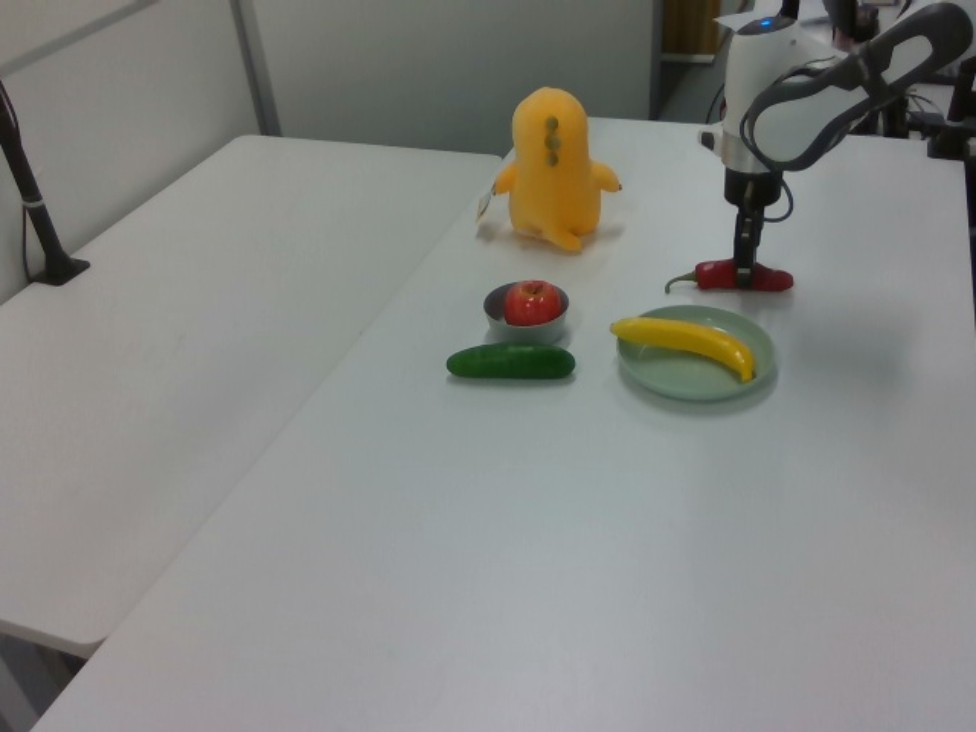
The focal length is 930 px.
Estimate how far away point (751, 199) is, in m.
1.23
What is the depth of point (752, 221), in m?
1.24
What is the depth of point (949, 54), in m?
0.92
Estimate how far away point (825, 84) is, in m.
1.00
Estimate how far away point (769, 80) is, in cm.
112.1
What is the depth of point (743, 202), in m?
1.23
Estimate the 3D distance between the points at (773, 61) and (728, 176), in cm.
16.9
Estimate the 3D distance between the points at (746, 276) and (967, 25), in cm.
45.3
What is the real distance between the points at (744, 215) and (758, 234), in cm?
4.0
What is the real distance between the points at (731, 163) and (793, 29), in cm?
17.9
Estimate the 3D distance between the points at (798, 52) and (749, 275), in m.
0.32
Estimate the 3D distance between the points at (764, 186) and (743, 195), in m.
0.03
